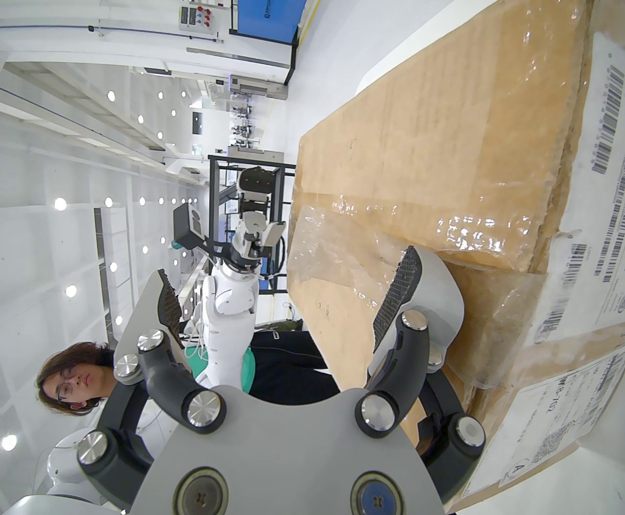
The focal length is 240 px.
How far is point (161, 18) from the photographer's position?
10.070 ft

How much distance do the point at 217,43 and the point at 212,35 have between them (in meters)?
0.113

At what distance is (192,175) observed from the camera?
6.171 m

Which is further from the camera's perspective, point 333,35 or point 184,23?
point 184,23

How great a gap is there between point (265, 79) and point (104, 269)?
188.31 inches

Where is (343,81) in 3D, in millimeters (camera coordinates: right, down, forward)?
(379, -1563, 2086)

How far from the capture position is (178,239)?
323 mm

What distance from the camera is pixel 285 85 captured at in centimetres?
433.2

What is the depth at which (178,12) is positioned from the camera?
3088 mm

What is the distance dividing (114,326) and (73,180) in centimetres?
292.1

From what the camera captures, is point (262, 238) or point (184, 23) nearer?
point (262, 238)

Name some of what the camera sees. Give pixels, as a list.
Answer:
- box (440, 146)

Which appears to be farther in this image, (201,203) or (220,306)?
(201,203)

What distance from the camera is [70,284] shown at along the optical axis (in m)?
3.669

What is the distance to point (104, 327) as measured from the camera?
4.429 m

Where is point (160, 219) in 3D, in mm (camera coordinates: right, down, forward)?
(-3661, -820, 6009)

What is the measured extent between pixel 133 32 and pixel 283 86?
2.399 meters

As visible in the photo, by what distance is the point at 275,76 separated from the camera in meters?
4.069
